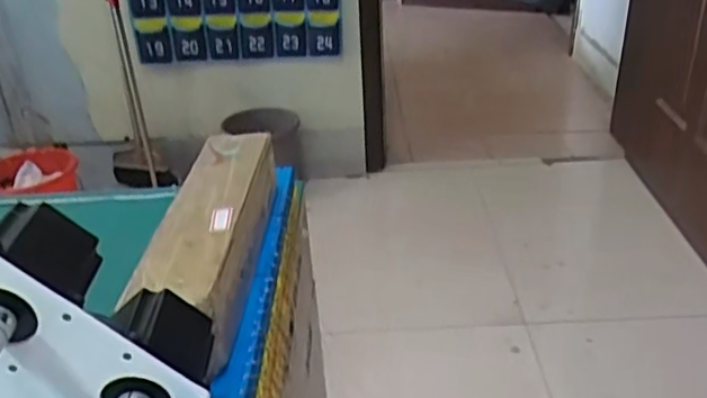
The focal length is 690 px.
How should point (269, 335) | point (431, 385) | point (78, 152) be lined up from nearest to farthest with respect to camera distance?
point (269, 335) < point (431, 385) < point (78, 152)

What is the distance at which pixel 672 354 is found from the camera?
1554 mm

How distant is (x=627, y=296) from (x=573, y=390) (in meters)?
0.332

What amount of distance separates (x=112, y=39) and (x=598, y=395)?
78.77 inches

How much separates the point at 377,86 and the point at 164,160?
2.477 feet

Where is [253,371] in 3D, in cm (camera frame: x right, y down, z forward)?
(-6.9, 11.9, 47.8)

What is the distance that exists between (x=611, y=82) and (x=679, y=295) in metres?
1.269

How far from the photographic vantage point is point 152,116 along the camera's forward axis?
2.451m

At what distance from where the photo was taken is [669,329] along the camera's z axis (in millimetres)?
1606

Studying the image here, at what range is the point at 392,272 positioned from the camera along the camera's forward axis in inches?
71.02

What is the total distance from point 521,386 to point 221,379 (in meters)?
1.143

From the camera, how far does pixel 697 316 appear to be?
64.60 inches

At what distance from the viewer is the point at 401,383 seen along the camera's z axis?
1509 mm

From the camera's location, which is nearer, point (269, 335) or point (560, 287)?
point (269, 335)

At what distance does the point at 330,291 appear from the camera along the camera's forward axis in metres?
1.739

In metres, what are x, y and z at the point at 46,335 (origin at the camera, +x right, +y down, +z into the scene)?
(-0.157, 0.070, 0.358)

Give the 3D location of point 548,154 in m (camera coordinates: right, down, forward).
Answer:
(0.629, -0.143, 2.196)

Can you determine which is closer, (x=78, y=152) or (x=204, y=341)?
(x=204, y=341)

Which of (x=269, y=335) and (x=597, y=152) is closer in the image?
(x=269, y=335)

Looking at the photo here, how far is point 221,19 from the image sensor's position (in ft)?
7.698

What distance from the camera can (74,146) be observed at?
2647mm

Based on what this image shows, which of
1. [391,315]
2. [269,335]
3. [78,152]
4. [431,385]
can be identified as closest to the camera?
[269,335]

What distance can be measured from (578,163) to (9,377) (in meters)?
2.042
